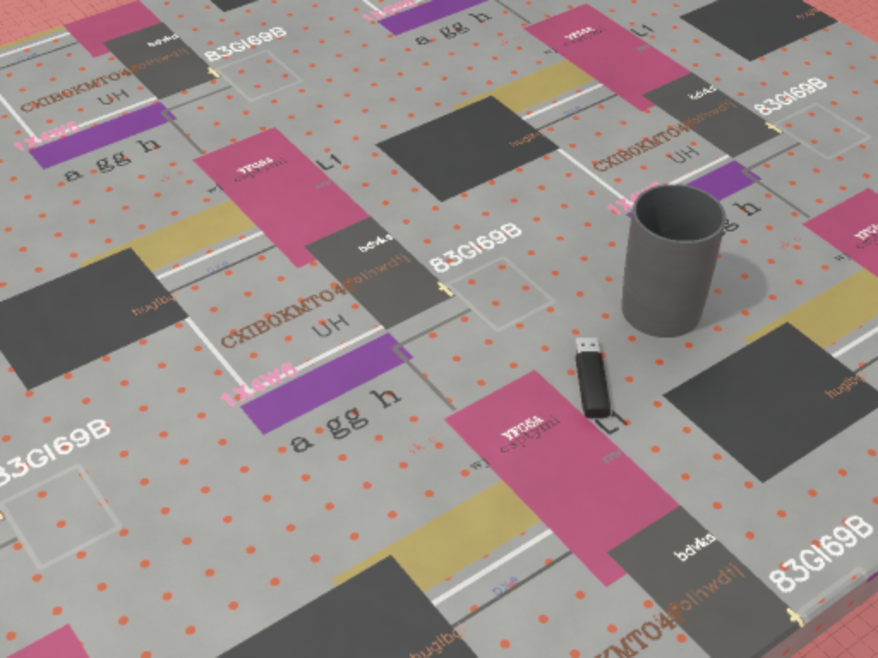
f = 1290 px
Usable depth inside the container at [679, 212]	6.2 cm
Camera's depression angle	45°
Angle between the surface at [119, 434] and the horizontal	0°
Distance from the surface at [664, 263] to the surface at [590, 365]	6.6 cm
